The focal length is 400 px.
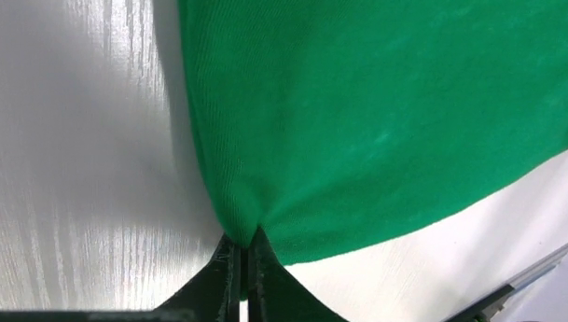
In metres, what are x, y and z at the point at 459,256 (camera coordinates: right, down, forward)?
(0.143, 0.078, 0.338)

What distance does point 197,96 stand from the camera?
0.11 m

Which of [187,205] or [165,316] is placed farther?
[187,205]

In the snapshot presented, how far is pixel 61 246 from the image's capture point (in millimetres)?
107

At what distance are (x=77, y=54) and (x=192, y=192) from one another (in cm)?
5.5

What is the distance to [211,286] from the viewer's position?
3.43 inches

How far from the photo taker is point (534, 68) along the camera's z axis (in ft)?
0.63

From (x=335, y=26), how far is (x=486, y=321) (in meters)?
0.52

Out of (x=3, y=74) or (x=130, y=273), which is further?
(x=130, y=273)

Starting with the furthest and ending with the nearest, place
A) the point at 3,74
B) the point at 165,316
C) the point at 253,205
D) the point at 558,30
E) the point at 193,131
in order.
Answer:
the point at 558,30 → the point at 253,205 → the point at 193,131 → the point at 3,74 → the point at 165,316

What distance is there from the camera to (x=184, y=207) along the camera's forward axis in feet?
0.42

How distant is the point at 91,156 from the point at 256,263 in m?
0.05

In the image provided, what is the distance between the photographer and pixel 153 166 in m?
0.11

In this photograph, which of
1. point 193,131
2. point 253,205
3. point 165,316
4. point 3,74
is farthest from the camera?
point 253,205

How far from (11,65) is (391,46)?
0.11 metres

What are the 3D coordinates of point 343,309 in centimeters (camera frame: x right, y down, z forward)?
(3.8, 9.7, 26.0)

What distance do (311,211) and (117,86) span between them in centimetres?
8.9

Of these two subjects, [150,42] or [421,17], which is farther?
[421,17]

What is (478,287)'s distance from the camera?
17.94 inches

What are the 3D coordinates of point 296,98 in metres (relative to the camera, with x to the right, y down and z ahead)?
(0.003, -0.019, 0.126)

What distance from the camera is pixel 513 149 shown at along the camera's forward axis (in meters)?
0.22

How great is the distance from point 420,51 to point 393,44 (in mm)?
15

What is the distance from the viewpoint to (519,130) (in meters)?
0.22
